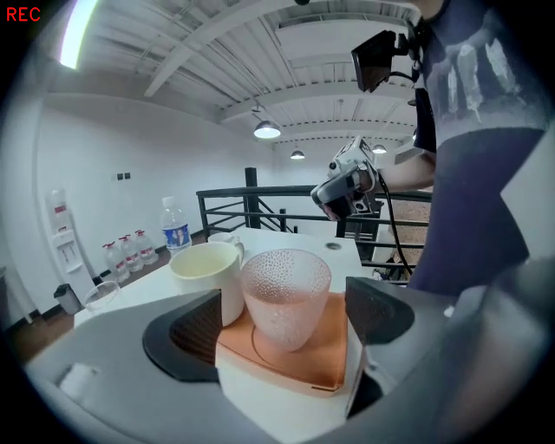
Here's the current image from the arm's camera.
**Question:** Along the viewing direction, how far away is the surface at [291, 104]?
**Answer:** Around 8.4 ft

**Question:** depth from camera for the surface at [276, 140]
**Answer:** Around 16.5 ft

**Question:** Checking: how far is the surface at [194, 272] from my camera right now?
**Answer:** Around 0.5 ft

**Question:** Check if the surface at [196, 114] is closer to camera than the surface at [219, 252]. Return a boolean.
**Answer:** False

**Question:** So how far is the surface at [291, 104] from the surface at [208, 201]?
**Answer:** Around 9.9 ft

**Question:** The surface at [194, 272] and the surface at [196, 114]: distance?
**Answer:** Around 11.2 ft

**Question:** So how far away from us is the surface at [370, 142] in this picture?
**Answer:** Around 13.9 ft

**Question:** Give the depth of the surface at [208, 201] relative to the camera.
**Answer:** Around 8.7 ft

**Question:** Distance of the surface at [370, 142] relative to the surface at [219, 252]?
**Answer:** Around 20.7 ft

